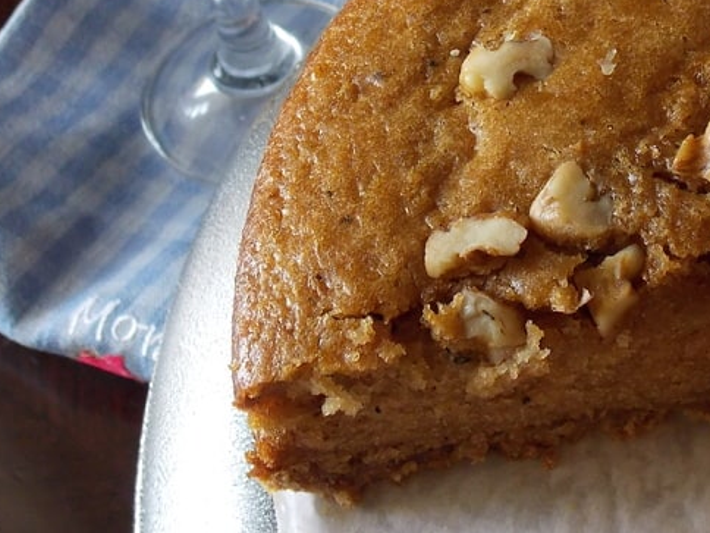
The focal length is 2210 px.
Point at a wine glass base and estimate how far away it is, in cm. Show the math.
Location: (209, 100)
Edges: (159, 151), (313, 2)
Size in pixels = sqrt((313 - 159)**2 + (151 - 2)**2) = 214 px
Physical size ~ 5.6 cm
Distance = focal length * physical size / size in pixels = 2210 * 5.6 / 214 = 57.8 cm
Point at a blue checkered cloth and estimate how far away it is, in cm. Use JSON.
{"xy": [69, 97], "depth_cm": 57.1}
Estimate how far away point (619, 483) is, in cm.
44.7
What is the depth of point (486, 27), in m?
0.442
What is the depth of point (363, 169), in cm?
43.0
